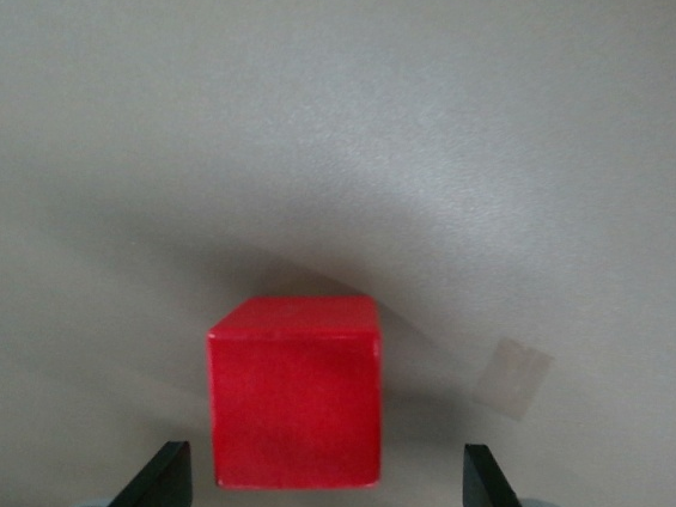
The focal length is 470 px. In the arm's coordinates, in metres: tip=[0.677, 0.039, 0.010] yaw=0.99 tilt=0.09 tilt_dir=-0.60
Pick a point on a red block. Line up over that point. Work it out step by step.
Red block: pixel (296, 390)
Where the gripper would land: (332, 426)
Offset right in the picture ~ -0.006 m
Offset up in the picture ~ 0.036 m
Picture right, in the arm's axes = (cos(yaw), sin(yaw)) = (cos(0.99), sin(0.99)) = (0.549, 0.836)
Picture up, in the arm's axes = (-sin(yaw), cos(yaw)) = (-0.836, 0.549)
Move = offset right * picture right + offset up * picture up = -0.006 * (0.549, 0.836) + 0.036 * (-0.836, 0.549) = (-0.033, 0.015) m
Target = tip + move = (0.677, 0.039) + (-0.033, 0.015) = (0.644, 0.054) m
Distance to move = sqrt((-0.033)**2 + 0.015**2) = 0.036 m
Already lined up (within 0.02 m)? 0.036 >= 0.02, so no
